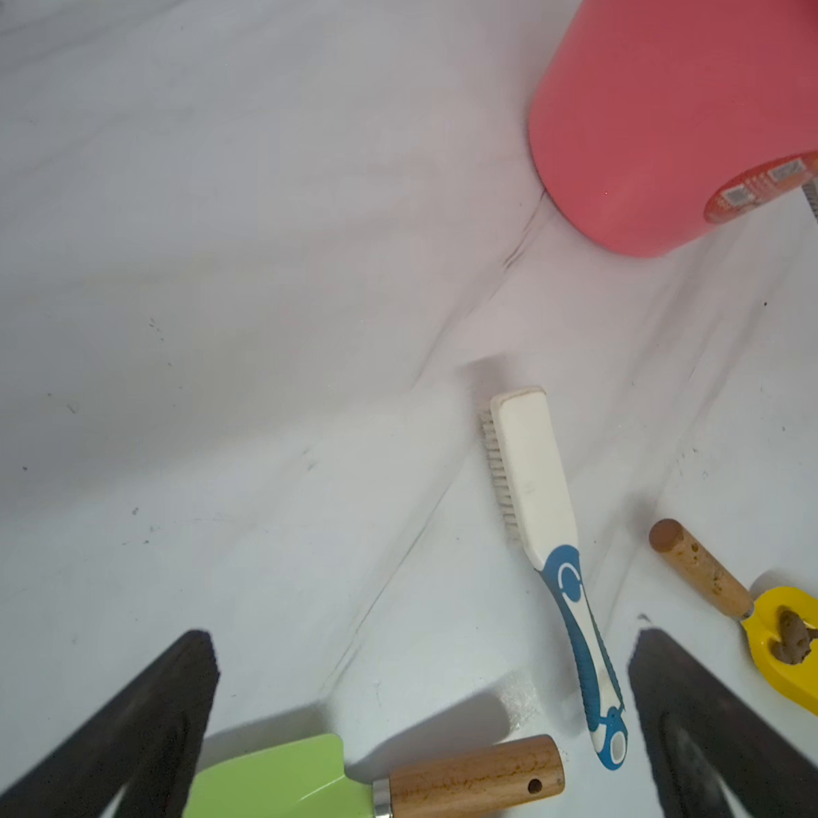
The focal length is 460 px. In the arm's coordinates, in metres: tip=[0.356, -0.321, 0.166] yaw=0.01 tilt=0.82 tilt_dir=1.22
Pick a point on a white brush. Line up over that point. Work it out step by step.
White brush: pixel (529, 481)
Where the gripper would land: (324, 591)
Offset right in the picture ≈ 0.103 m
Offset up in the picture ≈ 0.050 m
Picture right, in the arm's axes = (cos(yaw), sin(yaw)) = (cos(0.01), sin(0.01)) = (1.000, 0.010)
Picture up, in the arm's axes = (-sin(yaw), cos(yaw)) = (-0.010, 1.000)
Move = offset right * picture right + offset up * picture up = 0.103 * (1.000, 0.010) + 0.050 * (-0.010, 1.000) = (0.102, 0.051) m
Target = tip + move = (0.356, -0.321) + (0.102, 0.051) = (0.458, -0.270) m
Length of the move = sqrt(0.102^2 + 0.051^2) = 0.114 m
Lined up before the move (within 0.02 m)? 0.114 >= 0.02, so no
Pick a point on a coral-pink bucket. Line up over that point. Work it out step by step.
Coral-pink bucket: pixel (698, 103)
Where the gripper would land: (324, 591)
Offset right in the picture ≈ 0.149 m
Offset up in the picture ≈ 0.211 m
Picture right, in the arm's axes = (cos(yaw), sin(yaw)) = (cos(0.01), sin(0.01)) = (1.000, 0.010)
Picture up, in the arm's axes = (-sin(yaw), cos(yaw)) = (-0.010, 1.000)
Move = offset right * picture right + offset up * picture up = 0.149 * (1.000, 0.010) + 0.211 * (-0.010, 1.000) = (0.147, 0.212) m
Target = tip + move = (0.356, -0.321) + (0.147, 0.212) = (0.503, -0.109) m
Length of the move = sqrt(0.147^2 + 0.212^2) = 0.258 m
Lined up before the move (within 0.02 m)? 0.258 >= 0.02, so no
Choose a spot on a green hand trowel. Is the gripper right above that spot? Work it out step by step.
Green hand trowel: pixel (284, 782)
Where the gripper would land: (324, 591)
Offset right in the picture ≈ -0.014 m
Offset up in the picture ≈ -0.073 m
Picture right, in the arm's axes = (cos(yaw), sin(yaw)) = (cos(0.01), sin(0.01)) = (1.000, 0.010)
Picture up, in the arm's axes = (-sin(yaw), cos(yaw)) = (-0.010, 1.000)
Move = offset right * picture right + offset up * picture up = -0.014 * (1.000, 0.010) + (-0.073) * (-0.010, 1.000) = (-0.013, -0.073) m
Target = tip + move = (0.356, -0.321) + (-0.013, -0.073) = (0.343, -0.394) m
Length of the move = sqrt((-0.013)^2 + (-0.073)^2) = 0.074 m
Lined up (within 0.02 m)? 0.074 >= 0.02, so no
